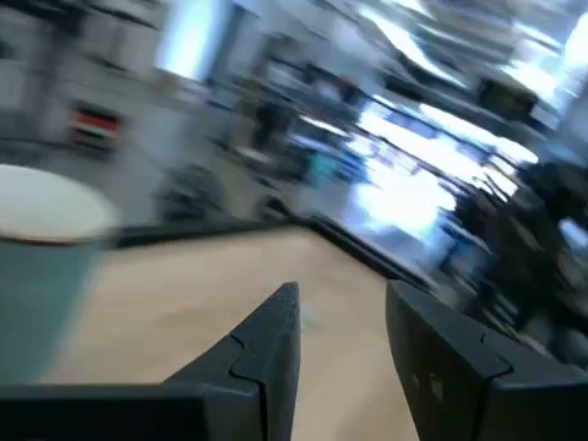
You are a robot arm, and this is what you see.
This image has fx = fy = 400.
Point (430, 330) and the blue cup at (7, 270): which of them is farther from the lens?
the blue cup at (7, 270)
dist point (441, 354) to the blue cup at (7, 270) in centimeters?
22.9 cm
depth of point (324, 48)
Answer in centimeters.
406.1 cm
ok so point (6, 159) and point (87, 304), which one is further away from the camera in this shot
point (6, 159)
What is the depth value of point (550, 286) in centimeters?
45.1 cm
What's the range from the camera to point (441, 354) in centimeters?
7.1 cm
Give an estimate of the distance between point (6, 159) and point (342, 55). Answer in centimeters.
309.8 cm
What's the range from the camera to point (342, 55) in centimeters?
409.7 cm
